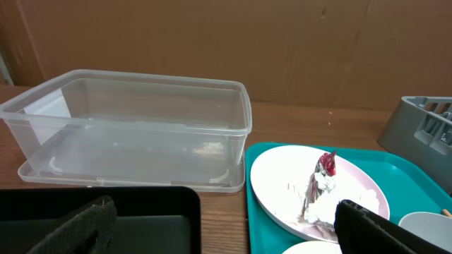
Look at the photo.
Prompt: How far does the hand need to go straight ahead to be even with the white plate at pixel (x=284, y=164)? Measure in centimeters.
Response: Close to 24.0 centimeters.

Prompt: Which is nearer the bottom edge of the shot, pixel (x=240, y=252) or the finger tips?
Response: Pixel (x=240, y=252) is closer to the bottom edge than the finger tips.

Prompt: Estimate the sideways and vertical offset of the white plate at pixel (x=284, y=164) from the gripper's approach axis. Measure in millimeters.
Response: Move 95 millimeters right and 147 millimeters down.

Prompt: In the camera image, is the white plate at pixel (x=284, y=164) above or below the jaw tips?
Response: In the camera image, the white plate at pixel (x=284, y=164) is above the jaw tips.

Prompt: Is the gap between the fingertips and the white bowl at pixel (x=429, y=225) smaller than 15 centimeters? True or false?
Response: False.

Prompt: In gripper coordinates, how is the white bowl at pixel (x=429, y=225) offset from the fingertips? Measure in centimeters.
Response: You'd move 22.9 centimeters right, 14.0 centimeters down and 11.2 centimeters forward.

